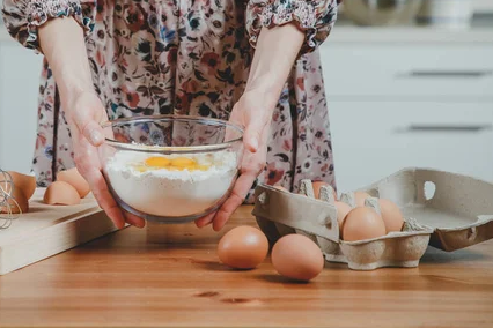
### How far do you reckon the brown egg at (296, 258) is from the glass mixing bowl at (170, 165)? Tell me briefly.
Estimated: 0.18 meters.

### Could you tell me the width of the brown egg at (296, 258)? Tell me briefly.
roughly 0.05 meters

### need width of the glass mixing bowl at (170, 165)
Tell me briefly.
Looks like 0.15 meters.

### Estimate the distance between the camera and the brown egg at (296, 258). Tell me briefly.
Approximately 1.29 meters.

### Range to the glass mixing bowl at (170, 165)? Tell me briefly.
About 1.37 meters from the camera.

